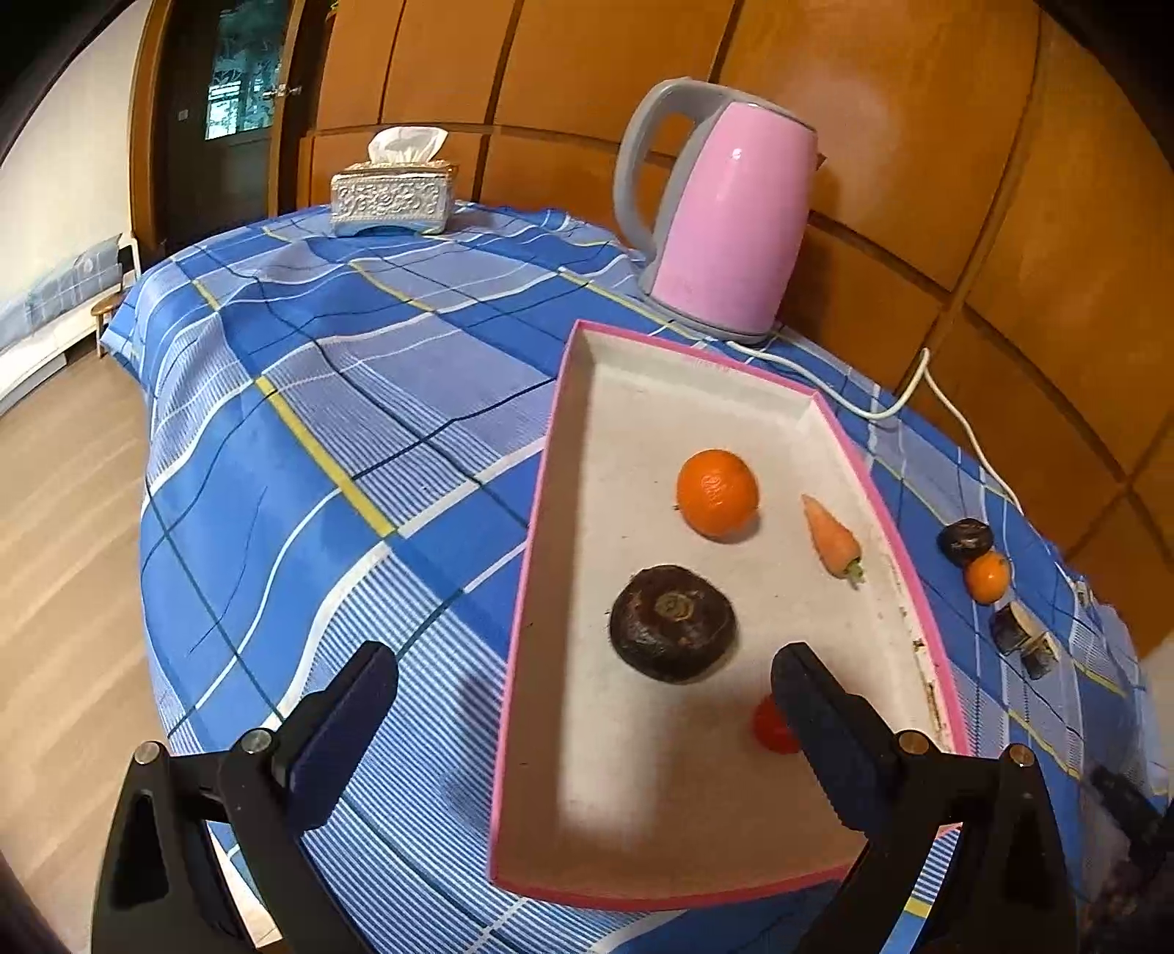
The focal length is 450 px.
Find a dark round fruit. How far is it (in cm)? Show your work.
Pixel: (672, 622)
Edges: (623, 588), (718, 662)
Size in the image = √((718 - 623)² + (662 - 588)²) = 120 px
Real size ≈ 4.1 cm
Distance = focal length · real size / size in the image = 450 · 4.1 / 120 = 15.4 cm
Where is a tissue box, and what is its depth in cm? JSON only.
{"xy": [391, 193], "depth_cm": 44.5}
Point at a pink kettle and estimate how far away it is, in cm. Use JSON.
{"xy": [723, 221], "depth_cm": 31.7}
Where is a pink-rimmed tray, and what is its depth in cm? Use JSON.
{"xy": [525, 588], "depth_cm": 13.5}
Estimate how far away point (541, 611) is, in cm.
16.2
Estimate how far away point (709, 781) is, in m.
0.13
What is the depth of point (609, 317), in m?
0.37
